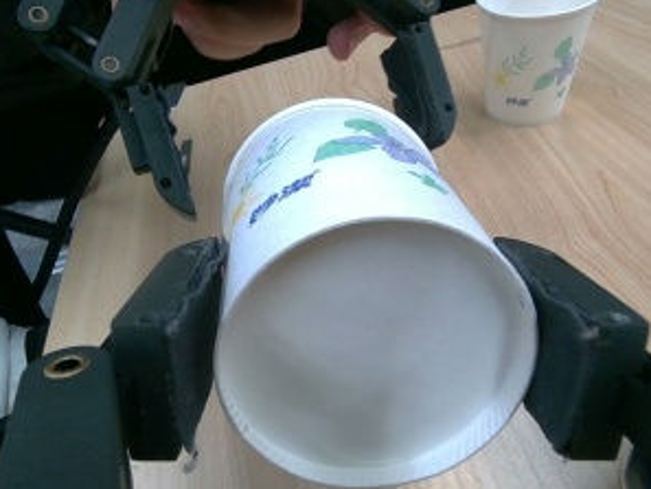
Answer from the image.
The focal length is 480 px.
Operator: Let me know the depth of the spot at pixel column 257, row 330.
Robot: 0.074 m
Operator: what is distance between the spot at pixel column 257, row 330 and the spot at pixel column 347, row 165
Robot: 0.031 m
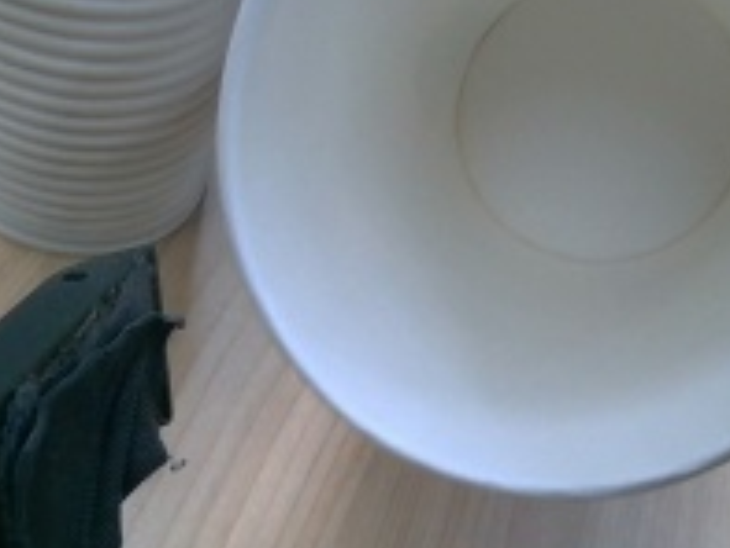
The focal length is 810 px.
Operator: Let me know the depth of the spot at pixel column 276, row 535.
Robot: 0.192 m
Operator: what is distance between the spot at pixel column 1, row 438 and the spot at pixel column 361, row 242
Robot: 0.052 m
